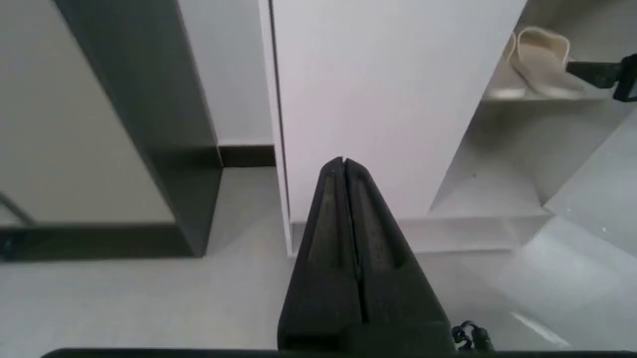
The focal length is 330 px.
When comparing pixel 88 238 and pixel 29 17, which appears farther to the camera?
pixel 88 238

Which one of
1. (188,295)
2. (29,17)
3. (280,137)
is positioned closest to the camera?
(29,17)

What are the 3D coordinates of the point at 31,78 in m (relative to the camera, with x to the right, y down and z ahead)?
(-0.311, -0.116, 0.350)

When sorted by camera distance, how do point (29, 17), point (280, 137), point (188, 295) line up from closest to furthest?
point (29, 17) → point (280, 137) → point (188, 295)

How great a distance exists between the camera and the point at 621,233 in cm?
50.3

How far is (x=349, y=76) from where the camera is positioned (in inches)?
14.33

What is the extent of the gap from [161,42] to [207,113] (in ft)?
0.740

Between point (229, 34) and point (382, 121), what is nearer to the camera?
point (382, 121)

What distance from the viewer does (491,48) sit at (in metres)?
0.338

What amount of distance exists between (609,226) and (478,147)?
0.813 ft

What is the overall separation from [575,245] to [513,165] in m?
0.242

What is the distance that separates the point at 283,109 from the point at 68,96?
24.6 cm

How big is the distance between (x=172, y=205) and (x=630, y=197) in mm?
690

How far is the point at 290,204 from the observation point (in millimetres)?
542

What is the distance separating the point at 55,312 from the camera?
0.597m

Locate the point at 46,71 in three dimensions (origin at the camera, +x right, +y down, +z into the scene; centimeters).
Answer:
(-29.1, -12.1, 34.5)

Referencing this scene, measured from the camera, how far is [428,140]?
0.442m

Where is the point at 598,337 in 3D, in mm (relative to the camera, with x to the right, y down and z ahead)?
(507, 277, 580)

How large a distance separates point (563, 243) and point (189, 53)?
33.58 inches

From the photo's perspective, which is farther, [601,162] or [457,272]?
[457,272]

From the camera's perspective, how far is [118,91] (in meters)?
0.381

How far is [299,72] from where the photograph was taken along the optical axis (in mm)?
361

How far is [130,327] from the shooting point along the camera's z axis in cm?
58.2
